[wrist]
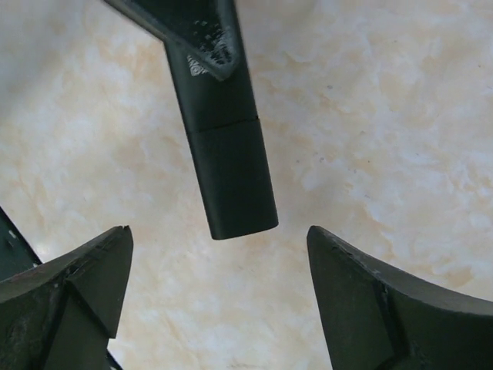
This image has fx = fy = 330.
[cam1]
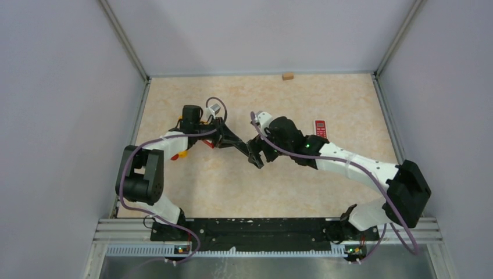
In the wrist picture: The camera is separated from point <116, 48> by 31.2 cm.
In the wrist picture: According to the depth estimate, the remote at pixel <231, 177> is 17.8 cm from the camera.
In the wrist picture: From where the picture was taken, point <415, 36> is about 27.5 cm away.
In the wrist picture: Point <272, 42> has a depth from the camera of 29.1 cm.
